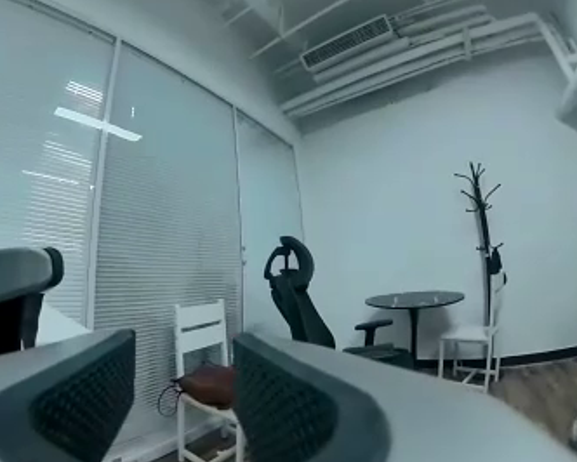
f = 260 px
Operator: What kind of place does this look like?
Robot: An office or meeting room
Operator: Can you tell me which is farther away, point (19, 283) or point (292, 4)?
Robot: point (292, 4)
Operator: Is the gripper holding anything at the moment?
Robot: No, nothing between its fingers
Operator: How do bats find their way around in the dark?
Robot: Many bats make high-pitched calls and listen for the echoes, which is called echolocation.
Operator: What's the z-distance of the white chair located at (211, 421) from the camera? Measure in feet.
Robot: 5 feet
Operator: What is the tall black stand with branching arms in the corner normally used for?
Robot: It is normally used for hanging up coats, hats and bags.
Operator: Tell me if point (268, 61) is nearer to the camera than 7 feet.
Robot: no
